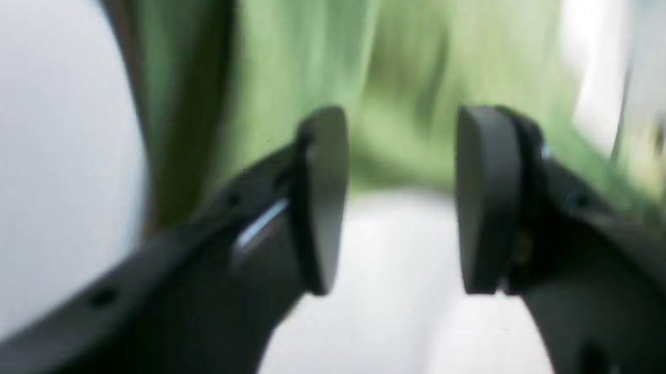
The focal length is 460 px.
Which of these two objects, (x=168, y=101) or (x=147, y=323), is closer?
(x=147, y=323)

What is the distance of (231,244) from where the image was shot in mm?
80

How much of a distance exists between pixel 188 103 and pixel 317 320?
0.432ft

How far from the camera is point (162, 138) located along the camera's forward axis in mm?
190

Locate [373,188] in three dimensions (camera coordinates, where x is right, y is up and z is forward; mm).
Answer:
(25, 0, 265)

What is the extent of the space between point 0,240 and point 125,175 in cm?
4.1

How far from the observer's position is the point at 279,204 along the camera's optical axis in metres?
0.091

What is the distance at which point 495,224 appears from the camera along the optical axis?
92 millimetres

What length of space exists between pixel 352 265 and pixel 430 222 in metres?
0.070

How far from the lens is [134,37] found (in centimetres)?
17.9

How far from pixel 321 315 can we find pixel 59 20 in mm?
177

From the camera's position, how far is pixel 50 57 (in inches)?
6.47

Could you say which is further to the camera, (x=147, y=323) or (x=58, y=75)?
(x=58, y=75)

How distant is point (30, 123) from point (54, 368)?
0.448 feet

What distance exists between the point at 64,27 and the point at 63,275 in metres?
0.086

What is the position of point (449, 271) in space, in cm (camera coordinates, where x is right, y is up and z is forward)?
(8.6, -6.2, 32.7)

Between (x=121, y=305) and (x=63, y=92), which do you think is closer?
(x=121, y=305)

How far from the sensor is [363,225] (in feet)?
0.874

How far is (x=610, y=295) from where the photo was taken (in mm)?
66

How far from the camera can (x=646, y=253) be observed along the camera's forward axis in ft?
0.203

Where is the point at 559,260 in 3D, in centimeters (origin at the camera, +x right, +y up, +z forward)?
(4.2, -1.4, 8.0)
